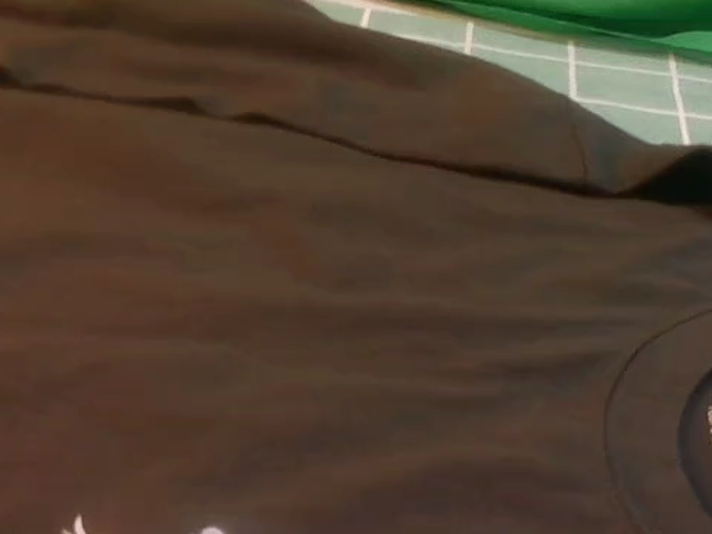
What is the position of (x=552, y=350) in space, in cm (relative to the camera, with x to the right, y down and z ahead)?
(6.1, 2.6, 41.7)

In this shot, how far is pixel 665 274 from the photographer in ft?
1.514

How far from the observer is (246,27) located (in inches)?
22.94

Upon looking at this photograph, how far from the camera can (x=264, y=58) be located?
1.881 ft

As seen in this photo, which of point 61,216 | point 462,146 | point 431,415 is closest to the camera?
point 431,415

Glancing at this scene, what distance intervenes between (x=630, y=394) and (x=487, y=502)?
70mm

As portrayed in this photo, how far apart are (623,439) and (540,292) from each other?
0.077m

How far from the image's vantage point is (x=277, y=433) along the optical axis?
1.227 feet

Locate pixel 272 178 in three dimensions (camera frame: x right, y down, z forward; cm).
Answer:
(-2.9, -3.1, 49.1)

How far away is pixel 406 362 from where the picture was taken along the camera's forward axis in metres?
0.405

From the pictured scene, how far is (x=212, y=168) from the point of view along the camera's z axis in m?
0.492

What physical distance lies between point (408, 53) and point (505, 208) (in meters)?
0.117

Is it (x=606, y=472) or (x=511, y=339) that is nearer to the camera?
(x=606, y=472)

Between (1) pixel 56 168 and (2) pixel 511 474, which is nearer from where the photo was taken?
(2) pixel 511 474

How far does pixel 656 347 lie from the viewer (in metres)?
0.422

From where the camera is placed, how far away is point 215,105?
0.534 meters

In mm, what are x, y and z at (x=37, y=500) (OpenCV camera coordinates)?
(-78, 58, 346)

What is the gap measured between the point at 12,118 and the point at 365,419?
20.0 cm

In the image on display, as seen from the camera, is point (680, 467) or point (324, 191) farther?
point (324, 191)

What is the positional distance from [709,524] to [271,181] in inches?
8.27

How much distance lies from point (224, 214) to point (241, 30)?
14.0 cm

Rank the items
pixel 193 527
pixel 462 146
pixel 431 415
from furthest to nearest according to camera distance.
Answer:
1. pixel 462 146
2. pixel 431 415
3. pixel 193 527

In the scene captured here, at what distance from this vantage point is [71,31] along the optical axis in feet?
1.883
